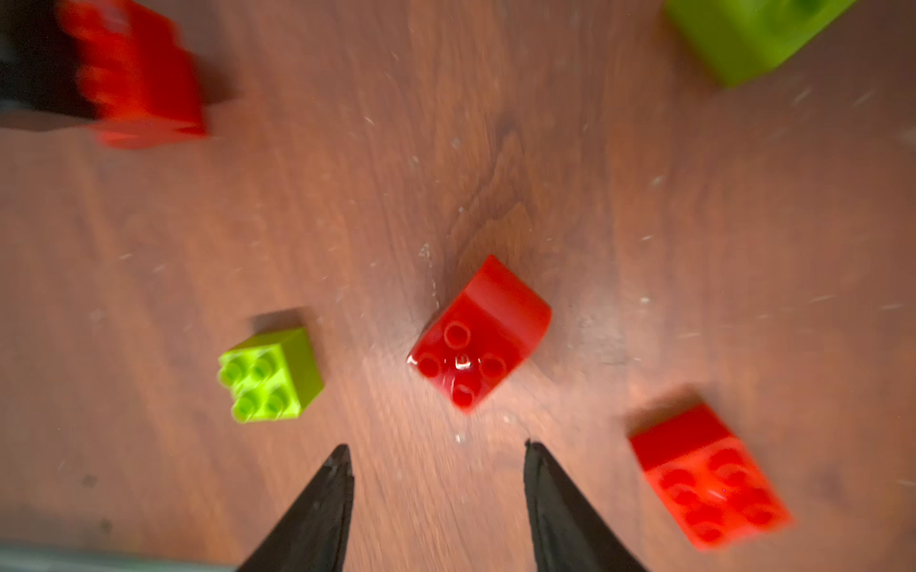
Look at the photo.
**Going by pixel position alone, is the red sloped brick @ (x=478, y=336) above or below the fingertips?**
above

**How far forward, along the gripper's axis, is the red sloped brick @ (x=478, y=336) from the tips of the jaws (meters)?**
0.030 m

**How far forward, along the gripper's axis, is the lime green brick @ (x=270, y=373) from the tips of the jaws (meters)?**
0.042 m

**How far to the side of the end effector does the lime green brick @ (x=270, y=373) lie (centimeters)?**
7.4 cm to the left

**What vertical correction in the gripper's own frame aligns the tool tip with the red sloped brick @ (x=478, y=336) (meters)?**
0.021 m up

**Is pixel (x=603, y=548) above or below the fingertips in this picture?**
below

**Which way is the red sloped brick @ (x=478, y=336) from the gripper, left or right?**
right

